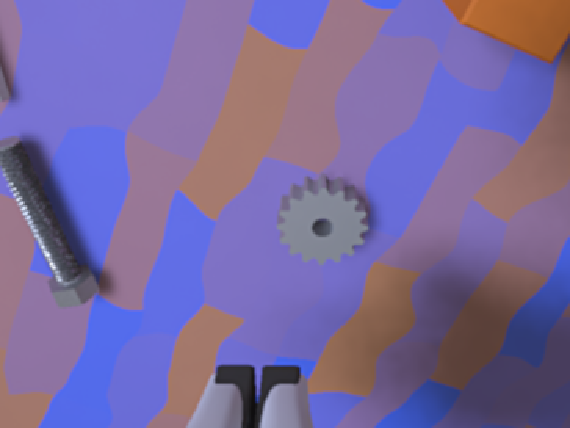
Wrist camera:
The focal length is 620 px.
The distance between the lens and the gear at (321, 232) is 18.3 centimeters.
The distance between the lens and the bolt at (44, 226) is 18.3 centimeters.
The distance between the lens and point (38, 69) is 16.7 centimeters.
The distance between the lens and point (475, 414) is 23.3 centimeters.
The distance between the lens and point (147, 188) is 18.5 centimeters.
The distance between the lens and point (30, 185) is 17.6 centimeters.
